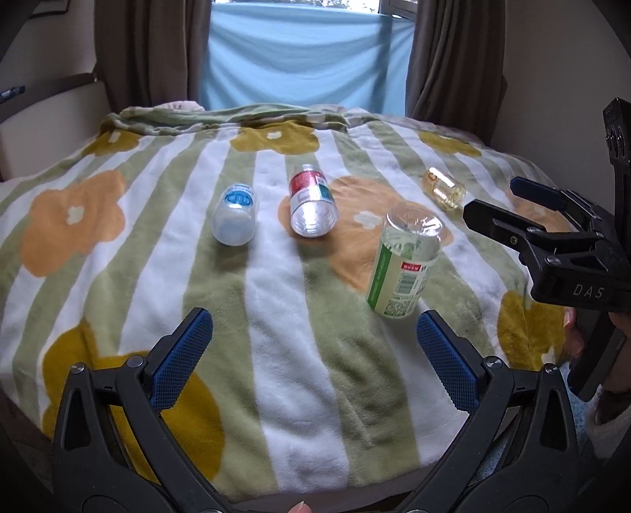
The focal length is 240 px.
[INFO] far object the spot at (394, 202) vs the blanket at (276, 355): the spot at (394, 202)
[INFO] the spot at (385, 382) range from camera: 0.192 m
[INFO] the spot at (441, 165) distance from viewpoint: 0.558 m
[INFO] real distance the spot at (394, 202) to the blanket at (276, 355): 0.333 m
[INFO] depth at the spot at (453, 235): 0.356 m
[INFO] the spot at (446, 199) vs the spot at (249, 203) nearer: the spot at (249, 203)
